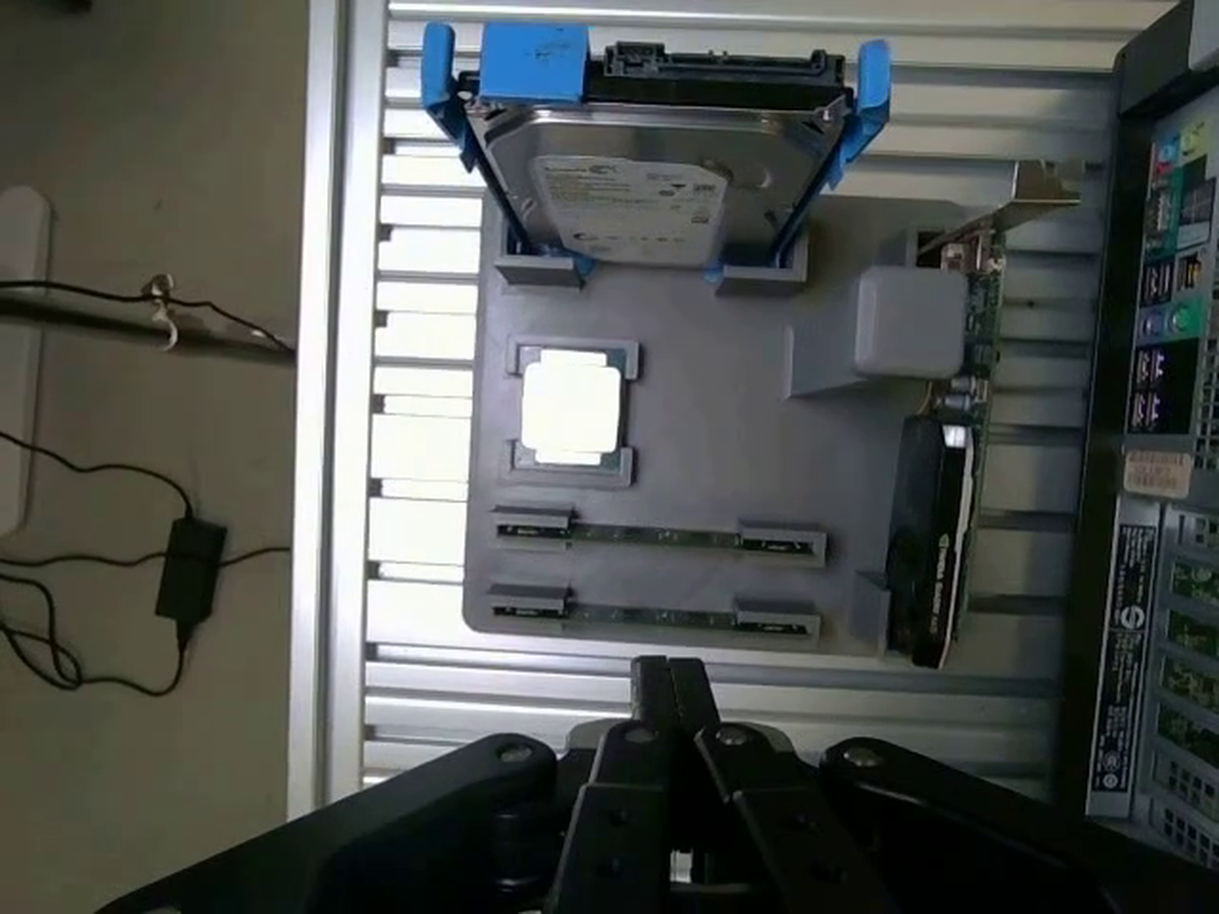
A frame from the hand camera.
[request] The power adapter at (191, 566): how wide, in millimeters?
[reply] around 94 mm
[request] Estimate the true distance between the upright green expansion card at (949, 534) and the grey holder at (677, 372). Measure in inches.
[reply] around 5.3 in
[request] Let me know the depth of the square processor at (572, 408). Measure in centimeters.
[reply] around 32.7 cm
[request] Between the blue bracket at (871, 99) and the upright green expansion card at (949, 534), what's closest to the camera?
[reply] the blue bracket
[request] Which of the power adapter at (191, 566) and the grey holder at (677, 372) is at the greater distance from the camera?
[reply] the power adapter
